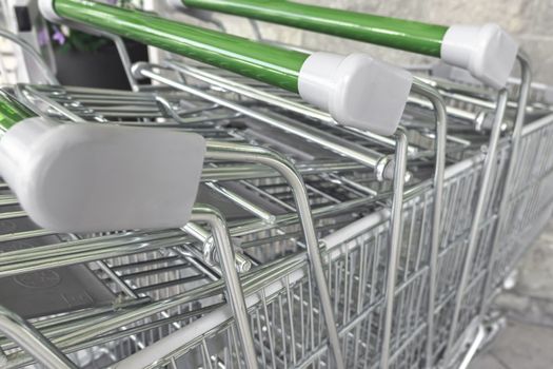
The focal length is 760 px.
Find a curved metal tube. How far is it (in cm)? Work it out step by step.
Pixel: (476, 218)
Opposite edges: (447, 362), (504, 90)
Size in the image = √((504 - 447)² + (362 - 90)²) = 278 px
True size ≈ 43.0 cm
Depth = focal length × true size / size in the image = 760 × 43.0 / 278 = 117.6 cm
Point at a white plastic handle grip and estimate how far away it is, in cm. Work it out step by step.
Pixel: (356, 90)
Opposite edges: (300, 72), (405, 105)
Size in the image = √((405 - 300)² + (105 - 72)²) = 110 px
True size ≈ 11.2 cm
Depth = focal length × true size / size in the image = 760 × 11.2 / 110 = 77.4 cm
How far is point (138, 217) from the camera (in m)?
0.644
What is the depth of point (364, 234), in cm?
96.6
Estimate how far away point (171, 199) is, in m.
0.656
